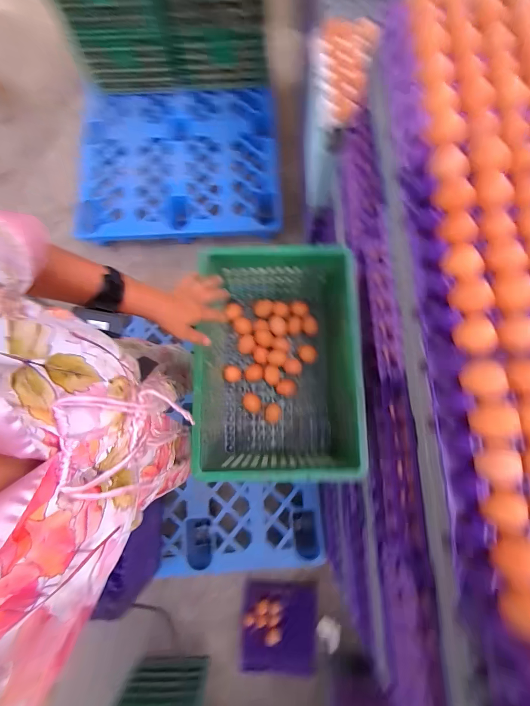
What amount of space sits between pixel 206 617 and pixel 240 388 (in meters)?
1.072

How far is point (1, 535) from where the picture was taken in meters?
0.180

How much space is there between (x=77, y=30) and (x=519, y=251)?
6.465 ft

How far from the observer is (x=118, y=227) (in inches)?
61.69

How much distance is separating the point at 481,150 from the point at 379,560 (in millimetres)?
742

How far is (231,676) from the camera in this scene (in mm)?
1261

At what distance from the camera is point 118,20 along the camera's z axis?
1331 mm

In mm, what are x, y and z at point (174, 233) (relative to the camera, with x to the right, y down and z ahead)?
(-438, -577, 1539)

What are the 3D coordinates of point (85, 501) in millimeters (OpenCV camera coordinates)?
(-145, 120, 255)

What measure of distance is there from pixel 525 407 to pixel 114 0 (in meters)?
1.919

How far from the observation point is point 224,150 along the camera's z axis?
1.604 meters

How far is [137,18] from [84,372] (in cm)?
183.3

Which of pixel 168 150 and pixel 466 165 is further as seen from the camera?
pixel 168 150

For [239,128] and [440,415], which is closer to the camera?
[440,415]

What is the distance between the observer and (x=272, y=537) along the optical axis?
1234 millimetres

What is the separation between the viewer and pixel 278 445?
0.801m

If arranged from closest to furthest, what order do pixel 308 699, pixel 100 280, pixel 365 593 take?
1. pixel 100 280
2. pixel 365 593
3. pixel 308 699

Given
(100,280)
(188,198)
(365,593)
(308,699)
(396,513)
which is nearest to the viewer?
(100,280)

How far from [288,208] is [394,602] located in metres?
1.842

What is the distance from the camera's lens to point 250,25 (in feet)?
4.641

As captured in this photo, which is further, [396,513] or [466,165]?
[396,513]

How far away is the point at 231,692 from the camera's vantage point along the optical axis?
4.051 feet

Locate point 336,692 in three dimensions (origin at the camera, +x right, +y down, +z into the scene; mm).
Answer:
(261, 1234, 1127)
